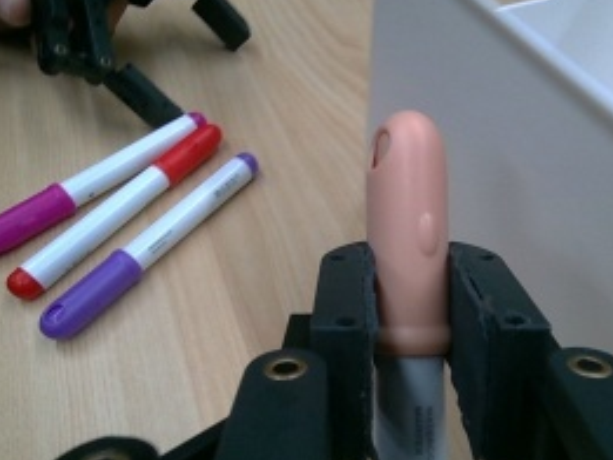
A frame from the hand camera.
quick check: the surface at [120, 50] or the peach-capped marker at pixel [407, 238] closer to cam?

peach-capped marker at pixel [407, 238]

Is it the case that the surface at [163, 249] is closer to the camera than the surface at [520, 43]? Return a boolean.

False

I'd like the distance from the camera to the surface at [322, 102]. Give it in centimetres.

34.5

Depth estimate for the surface at [66, 379], please. Give it in centimetres.

22.5

